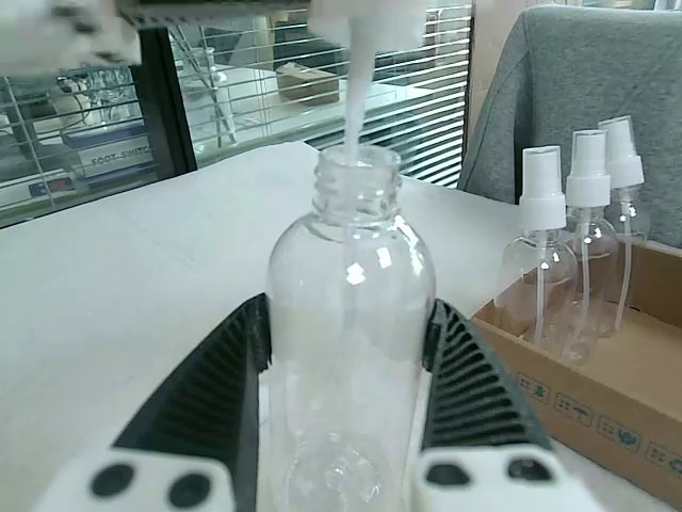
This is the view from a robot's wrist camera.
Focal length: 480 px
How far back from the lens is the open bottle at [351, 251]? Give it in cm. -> About 11.3 cm
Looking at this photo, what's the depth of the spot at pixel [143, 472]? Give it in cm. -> About 7.2 cm
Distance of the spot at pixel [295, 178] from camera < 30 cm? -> No
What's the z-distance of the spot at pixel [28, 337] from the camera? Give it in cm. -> About 39.1 cm
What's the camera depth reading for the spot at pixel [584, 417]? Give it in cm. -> About 25.3 cm
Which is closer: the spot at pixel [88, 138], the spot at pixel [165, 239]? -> The spot at pixel [165, 239]
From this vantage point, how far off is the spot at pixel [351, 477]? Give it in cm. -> About 13.9 cm
